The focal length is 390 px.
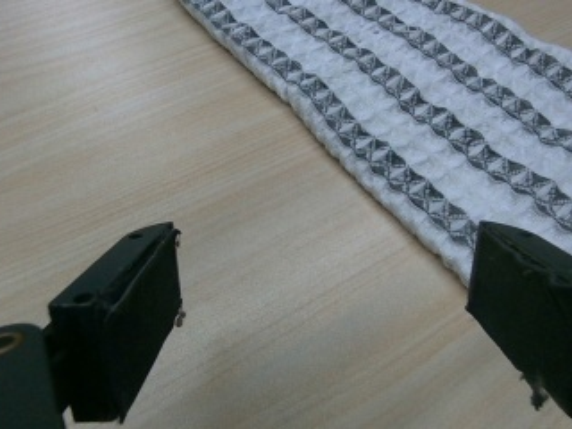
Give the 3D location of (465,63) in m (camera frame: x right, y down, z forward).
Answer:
(0.089, -0.074, 0.188)

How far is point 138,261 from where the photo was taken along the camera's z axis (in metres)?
0.077

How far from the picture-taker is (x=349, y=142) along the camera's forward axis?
0.162 meters

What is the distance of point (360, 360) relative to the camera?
117 millimetres

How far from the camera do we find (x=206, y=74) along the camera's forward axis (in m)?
0.186

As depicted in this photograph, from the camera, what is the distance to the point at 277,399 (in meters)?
0.110

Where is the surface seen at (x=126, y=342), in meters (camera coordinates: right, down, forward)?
(-0.029, 0.023, 0.070)

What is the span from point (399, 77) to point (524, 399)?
0.139 m

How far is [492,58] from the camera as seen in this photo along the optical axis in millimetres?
190

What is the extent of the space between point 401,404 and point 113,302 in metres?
0.086

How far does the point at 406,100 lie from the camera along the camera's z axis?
17.4cm

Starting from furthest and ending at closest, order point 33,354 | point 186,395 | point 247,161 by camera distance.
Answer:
1. point 247,161
2. point 186,395
3. point 33,354

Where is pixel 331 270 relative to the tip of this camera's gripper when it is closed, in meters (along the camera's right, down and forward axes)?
(0.003, 0.013, 0.020)

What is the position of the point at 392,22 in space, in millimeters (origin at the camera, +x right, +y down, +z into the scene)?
(58, -104, 208)

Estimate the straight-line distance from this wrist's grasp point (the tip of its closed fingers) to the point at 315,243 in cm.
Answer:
2.6

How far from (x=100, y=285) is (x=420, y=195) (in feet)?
0.386

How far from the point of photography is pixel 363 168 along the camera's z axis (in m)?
0.155

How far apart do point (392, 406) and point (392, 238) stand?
0.055 metres

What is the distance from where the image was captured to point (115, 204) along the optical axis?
0.476 feet

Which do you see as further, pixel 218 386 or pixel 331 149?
pixel 331 149

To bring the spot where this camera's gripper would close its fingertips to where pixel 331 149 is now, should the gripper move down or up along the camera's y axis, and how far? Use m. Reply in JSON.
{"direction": "up", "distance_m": 0.034}

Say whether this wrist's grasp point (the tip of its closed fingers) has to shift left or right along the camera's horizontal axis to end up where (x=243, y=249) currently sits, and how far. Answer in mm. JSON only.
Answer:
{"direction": "left", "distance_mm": 27}

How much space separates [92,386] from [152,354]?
16 mm

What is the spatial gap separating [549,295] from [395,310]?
61 mm

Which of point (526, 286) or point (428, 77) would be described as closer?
point (526, 286)

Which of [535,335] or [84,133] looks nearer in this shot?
[535,335]

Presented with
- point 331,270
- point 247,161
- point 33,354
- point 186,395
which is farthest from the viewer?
point 247,161
